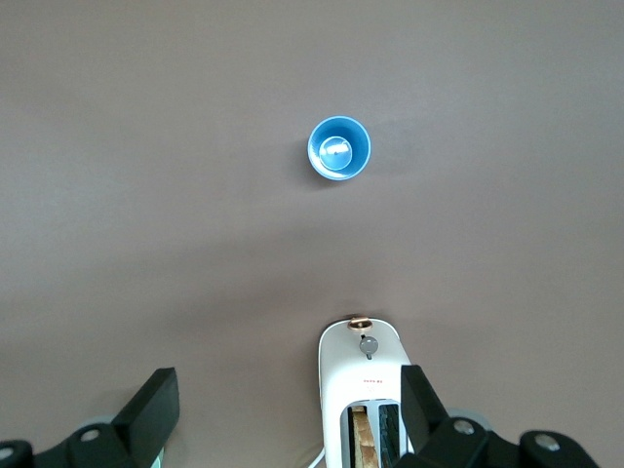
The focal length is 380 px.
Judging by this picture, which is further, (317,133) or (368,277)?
(368,277)

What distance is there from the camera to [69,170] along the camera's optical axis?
611mm

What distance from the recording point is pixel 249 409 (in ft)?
2.210

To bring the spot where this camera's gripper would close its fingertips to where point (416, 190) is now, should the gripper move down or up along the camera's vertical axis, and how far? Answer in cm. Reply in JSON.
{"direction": "up", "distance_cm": 13.2}

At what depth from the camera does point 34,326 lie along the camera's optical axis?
657 mm

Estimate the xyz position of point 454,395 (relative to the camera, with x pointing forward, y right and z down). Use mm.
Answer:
(661, 247, 282)

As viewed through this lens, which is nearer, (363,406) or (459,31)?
(363,406)

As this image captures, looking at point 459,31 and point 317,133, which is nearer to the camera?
point 317,133

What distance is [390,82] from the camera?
0.580m

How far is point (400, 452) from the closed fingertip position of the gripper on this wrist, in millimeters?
422

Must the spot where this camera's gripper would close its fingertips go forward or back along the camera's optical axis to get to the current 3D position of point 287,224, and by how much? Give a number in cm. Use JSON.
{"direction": "forward", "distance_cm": 45.5}

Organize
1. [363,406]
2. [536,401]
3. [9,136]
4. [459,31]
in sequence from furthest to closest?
1. [536,401]
2. [9,136]
3. [459,31]
4. [363,406]

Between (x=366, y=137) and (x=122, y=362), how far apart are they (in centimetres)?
56.5

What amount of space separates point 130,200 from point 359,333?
0.429 meters

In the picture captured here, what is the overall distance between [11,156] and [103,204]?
6.52 inches

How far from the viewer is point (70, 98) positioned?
59.3cm

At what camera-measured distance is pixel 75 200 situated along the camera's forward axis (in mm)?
619

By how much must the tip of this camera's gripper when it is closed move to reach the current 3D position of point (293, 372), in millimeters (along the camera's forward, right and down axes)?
(496, -25, 181)

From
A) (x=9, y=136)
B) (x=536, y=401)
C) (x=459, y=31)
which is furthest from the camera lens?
(x=536, y=401)

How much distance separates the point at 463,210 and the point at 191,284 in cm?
46.6

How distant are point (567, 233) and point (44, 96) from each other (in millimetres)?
870

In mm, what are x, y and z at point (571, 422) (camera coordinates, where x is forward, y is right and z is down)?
(664, 457, 333)

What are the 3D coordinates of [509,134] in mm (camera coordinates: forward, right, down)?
(587, 305, -159)

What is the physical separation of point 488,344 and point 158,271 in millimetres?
577

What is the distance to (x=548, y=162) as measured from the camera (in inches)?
23.31

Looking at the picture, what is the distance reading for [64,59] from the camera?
1.916 ft

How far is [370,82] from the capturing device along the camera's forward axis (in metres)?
0.581
